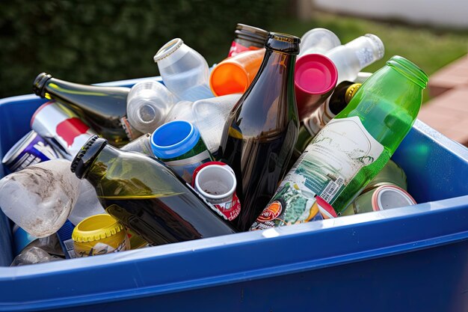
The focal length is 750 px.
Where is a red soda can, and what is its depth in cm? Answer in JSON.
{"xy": [61, 128], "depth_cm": 96.6}
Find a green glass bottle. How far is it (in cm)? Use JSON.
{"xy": [263, 129], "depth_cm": 84.6}
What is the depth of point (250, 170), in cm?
84.8
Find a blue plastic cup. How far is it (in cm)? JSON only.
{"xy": [180, 147], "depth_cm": 80.3}
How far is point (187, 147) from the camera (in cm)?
80.7
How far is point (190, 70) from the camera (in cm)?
95.4
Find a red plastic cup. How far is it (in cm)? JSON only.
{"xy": [313, 82], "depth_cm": 92.5}
